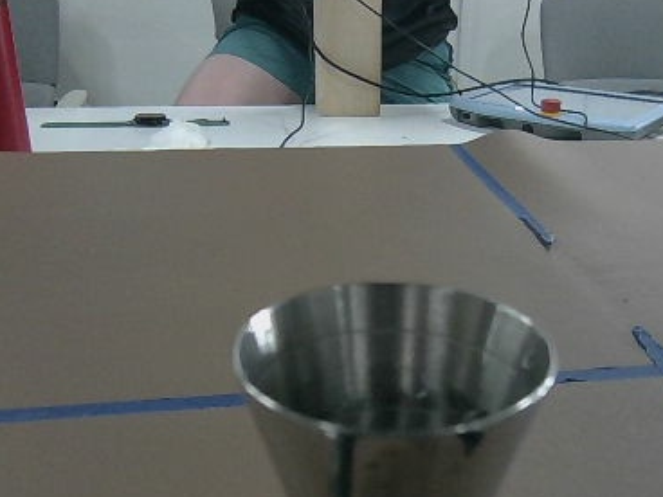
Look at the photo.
point-to-point distance the spot at x=139, y=323–the spot at x=611, y=209 (centimetres): 32.5
farther from camera (the spot at x=99, y=141 vs the spot at x=289, y=98): spot at x=289, y=98
distance from the spot at x=163, y=258 to the spot at x=99, y=141 (centimetres): 72.2
closest to lens, the spot at x=132, y=249 or the spot at x=505, y=110: spot at x=132, y=249
